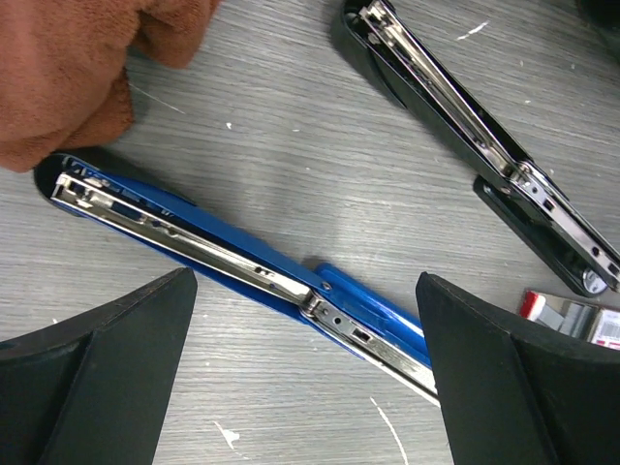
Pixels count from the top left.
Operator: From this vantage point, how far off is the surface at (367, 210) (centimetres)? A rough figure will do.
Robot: 23 cm
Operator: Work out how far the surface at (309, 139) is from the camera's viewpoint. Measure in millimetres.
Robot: 215 mm
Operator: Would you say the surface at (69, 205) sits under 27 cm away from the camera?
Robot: yes
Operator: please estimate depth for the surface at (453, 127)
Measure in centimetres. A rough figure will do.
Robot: 21 cm
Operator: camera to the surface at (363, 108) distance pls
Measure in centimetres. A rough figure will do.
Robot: 22 cm
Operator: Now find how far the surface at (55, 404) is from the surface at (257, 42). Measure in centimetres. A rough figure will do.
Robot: 19 cm
